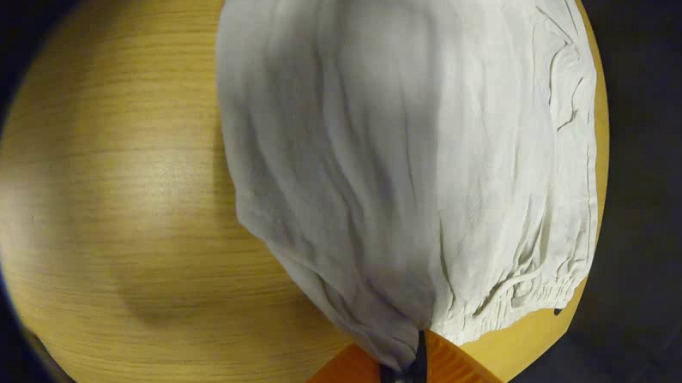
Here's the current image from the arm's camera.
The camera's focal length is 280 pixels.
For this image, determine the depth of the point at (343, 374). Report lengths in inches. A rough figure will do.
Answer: 3 in
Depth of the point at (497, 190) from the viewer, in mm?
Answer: 142 mm
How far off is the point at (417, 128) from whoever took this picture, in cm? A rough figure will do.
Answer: 12 cm
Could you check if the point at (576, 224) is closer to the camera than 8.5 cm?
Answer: no
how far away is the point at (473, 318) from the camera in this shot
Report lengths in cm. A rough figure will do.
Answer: 15 cm
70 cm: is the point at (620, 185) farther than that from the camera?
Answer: no
